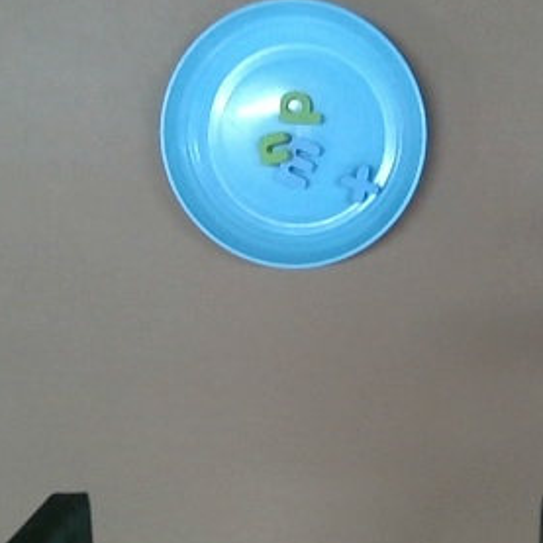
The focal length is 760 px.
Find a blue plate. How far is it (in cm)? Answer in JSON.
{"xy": [293, 116], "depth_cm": 58.1}
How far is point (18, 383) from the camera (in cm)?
63.2
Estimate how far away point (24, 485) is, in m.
0.65
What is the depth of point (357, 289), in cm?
60.9
